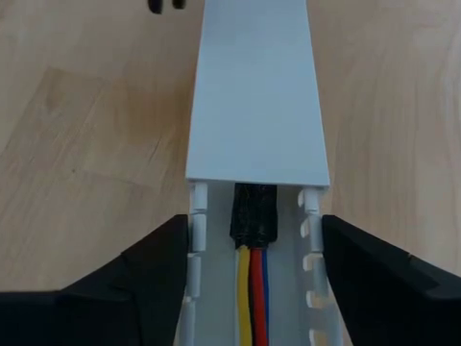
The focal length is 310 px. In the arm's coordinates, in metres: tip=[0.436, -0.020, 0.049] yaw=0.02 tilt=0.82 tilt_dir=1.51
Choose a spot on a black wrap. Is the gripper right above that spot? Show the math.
Black wrap: at (254, 220)
Going straight down, the gripper lands at: (245, 240)
Error right in the image ≈ 0.004 m
Error up in the image ≈ 0.008 m
Image right, in the arm's axes = (cos(yaw), sin(yaw)) = (cos(0.02), sin(0.02)) = (1.000, 0.020)
Image up, in the arm's axes = (-sin(yaw), cos(yaw)) = (-0.020, 1.000)
Move = error right × image right + error up × image up = 0.004 × (1.000, 0.020) + 0.008 × (-0.020, 1.000) = (0.004, 0.008) m
Goal = tip + move = (0.436, -0.020) + (0.004, 0.008) = (0.440, -0.012) m
Length of the move = √(0.004² + 0.008²) = 0.009 m
Lined up (within 0.02 m)? 0.009 < 0.02, so yes
